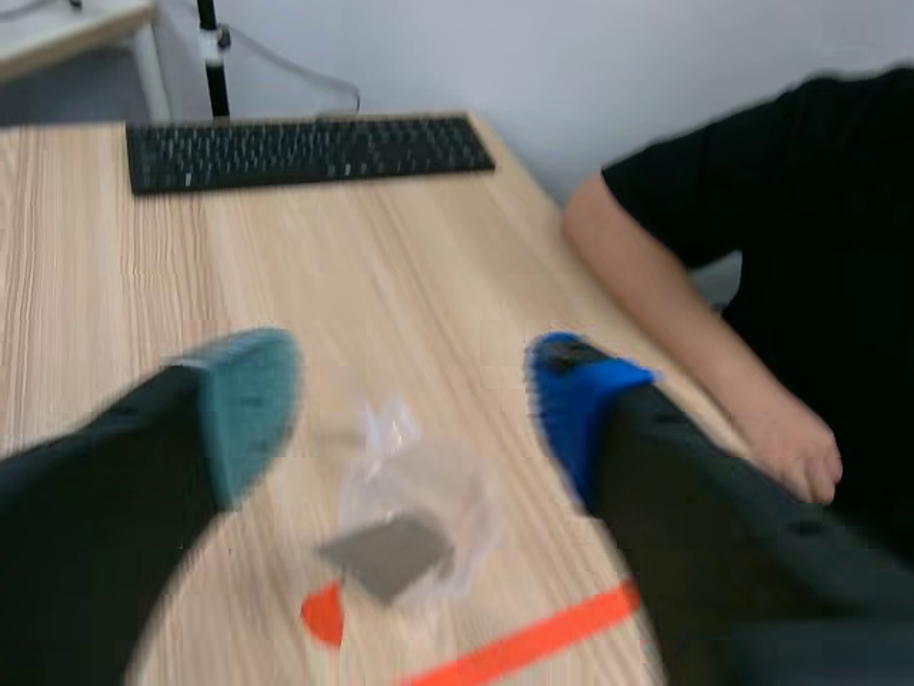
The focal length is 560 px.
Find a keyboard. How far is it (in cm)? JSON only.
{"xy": [324, 150], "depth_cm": 66.4}
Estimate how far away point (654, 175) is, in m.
0.55
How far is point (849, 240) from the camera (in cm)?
46.6
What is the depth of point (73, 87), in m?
0.91
